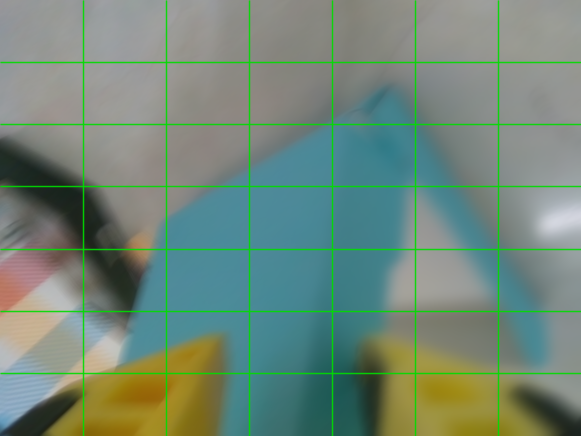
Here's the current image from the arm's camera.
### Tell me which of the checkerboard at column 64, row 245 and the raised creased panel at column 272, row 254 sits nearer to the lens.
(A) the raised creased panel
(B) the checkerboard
(A)

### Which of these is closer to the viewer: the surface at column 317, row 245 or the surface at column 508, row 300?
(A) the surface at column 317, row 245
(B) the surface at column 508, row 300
(A)

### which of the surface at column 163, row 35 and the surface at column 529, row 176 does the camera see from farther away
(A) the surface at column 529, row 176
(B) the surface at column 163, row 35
(B)

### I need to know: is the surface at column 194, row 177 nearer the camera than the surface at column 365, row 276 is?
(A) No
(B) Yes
(A)

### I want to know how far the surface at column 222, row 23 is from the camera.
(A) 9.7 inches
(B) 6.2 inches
(B)

